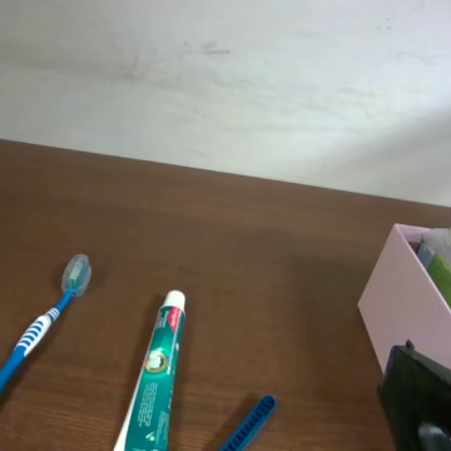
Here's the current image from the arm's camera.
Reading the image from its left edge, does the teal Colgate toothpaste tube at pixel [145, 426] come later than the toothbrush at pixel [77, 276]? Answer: yes
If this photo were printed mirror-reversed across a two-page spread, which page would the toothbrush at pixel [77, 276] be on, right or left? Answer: right
